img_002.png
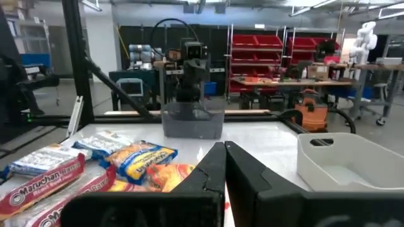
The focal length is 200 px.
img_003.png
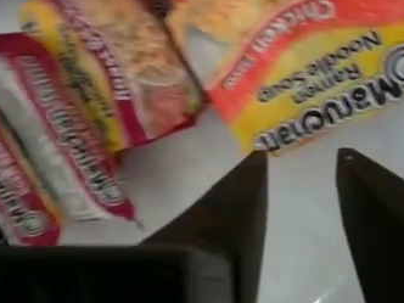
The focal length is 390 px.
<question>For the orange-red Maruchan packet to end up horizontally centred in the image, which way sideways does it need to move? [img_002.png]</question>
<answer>right</answer>
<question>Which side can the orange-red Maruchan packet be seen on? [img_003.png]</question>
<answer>right</answer>
